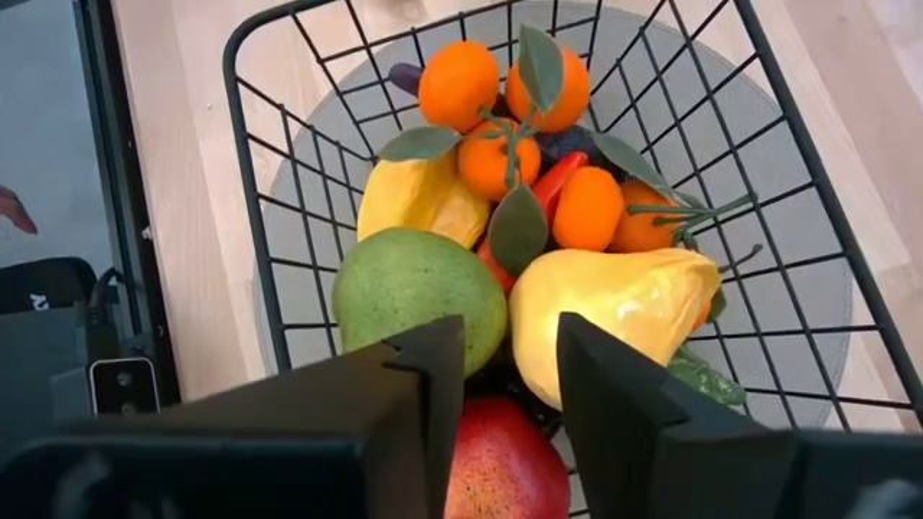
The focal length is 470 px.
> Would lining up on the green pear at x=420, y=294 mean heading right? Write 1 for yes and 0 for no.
0
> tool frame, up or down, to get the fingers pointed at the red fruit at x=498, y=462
Move the gripper down.
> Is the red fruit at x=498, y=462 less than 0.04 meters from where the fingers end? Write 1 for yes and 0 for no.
0
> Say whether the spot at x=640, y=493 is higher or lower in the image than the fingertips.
In the image, the spot at x=640, y=493 appears lower than the fingertips.
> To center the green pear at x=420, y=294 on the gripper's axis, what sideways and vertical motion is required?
Go 2.8 centimeters left and 2.2 centimeters down.
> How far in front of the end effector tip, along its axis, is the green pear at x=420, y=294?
The green pear at x=420, y=294 is 7.2 centimeters ahead.
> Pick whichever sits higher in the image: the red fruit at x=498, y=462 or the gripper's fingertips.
The gripper's fingertips are higher in the image.
